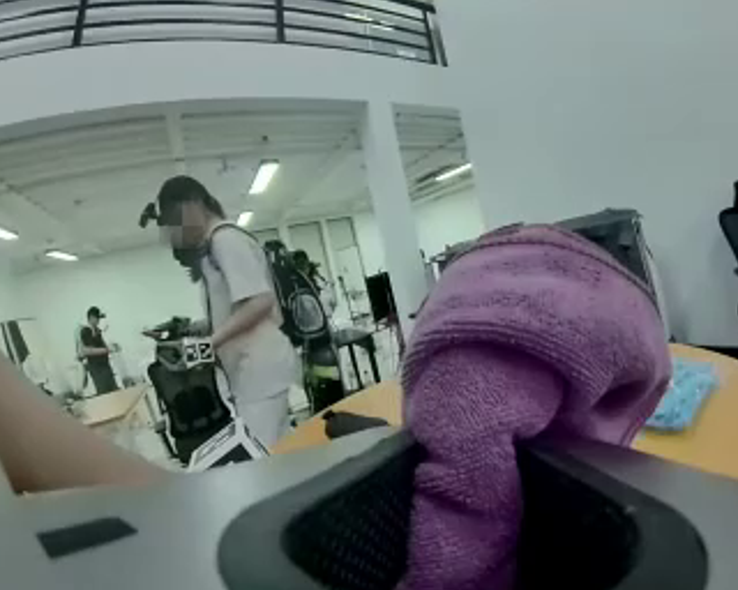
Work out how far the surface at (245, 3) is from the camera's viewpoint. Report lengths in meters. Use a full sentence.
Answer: Measured from the camera, the surface at (245, 3) is 2.26 m away.
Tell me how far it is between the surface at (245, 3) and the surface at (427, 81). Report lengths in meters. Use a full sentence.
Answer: The actual distance between the surface at (245, 3) and the surface at (427, 81) is close to 1.67 m.
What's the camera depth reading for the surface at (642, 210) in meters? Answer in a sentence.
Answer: The distance from the camera to the surface at (642, 210) comes out to 1.66 m.
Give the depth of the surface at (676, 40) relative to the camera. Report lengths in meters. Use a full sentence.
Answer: Looking through the camera, the surface at (676, 40) is about 1.13 m away.
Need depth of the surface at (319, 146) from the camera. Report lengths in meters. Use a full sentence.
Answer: The estimated depth of the surface at (319, 146) from the camera is 3.71 m.
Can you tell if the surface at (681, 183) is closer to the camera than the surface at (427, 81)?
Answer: yep
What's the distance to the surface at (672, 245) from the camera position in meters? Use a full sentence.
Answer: Along the camera's viewing axis, the surface at (672, 245) is 1.54 m out.
